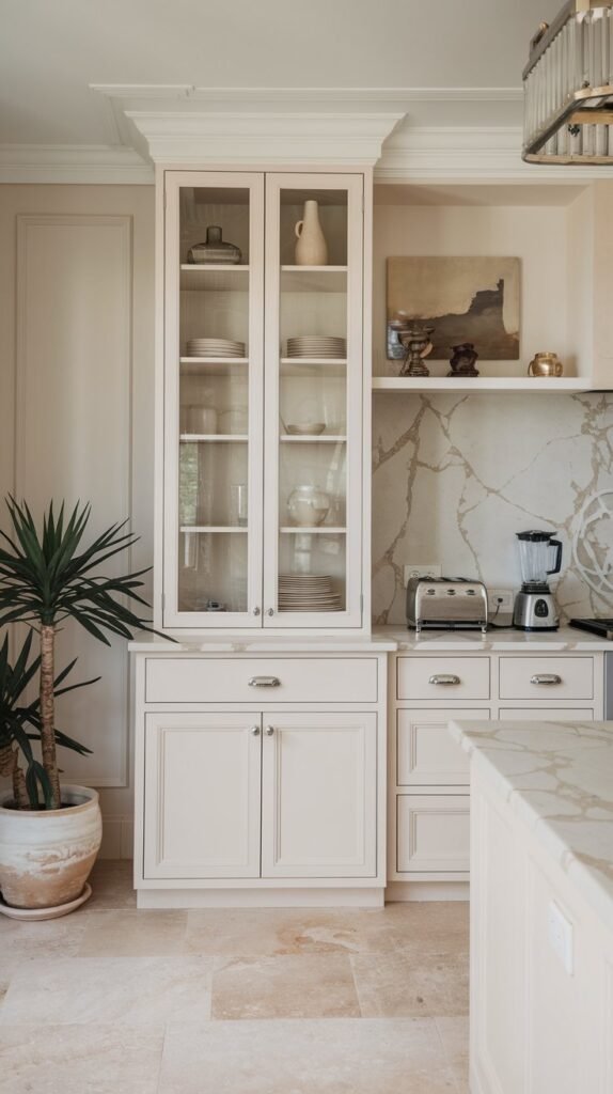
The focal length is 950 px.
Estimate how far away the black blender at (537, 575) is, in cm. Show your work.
Edges: (540, 531), (535, 631)
Physical size ≈ 38.1 cm
Size in the image = sqrt((540 - 535)^2 + (631 - 531)^2) = 100 px
Distance = focal length * physical size / size in the image = 950 * 38.1 / 100 = 361.9 cm
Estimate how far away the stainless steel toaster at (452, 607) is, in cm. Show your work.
Edges: (406, 604), (488, 604)
Physical size ≈ 30.0 cm
Size in the image = 488 - 406 = 82 px
Distance = focal length * physical size / size in the image = 950 * 30.0 / 82 = 347.6 cm
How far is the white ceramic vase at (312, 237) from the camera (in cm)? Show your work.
Edges: (311, 199), (310, 267)
Physical size ≈ 23.5 cm
Size in the image = sqrt((311 - 310)^2 + (267 - 199)^2) = 68 px
Distance = focal length * physical size / size in the image = 950 * 23.5 / 68 = 328.3 cm
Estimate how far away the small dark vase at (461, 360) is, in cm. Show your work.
Edges: (464, 343), (464, 377)
Physical size ≈ 13.0 cm
Size in the image = 377 - 343 = 34 px
Distance = focal length * physical size / size in the image = 950 * 13.0 / 34 = 363.2 cm
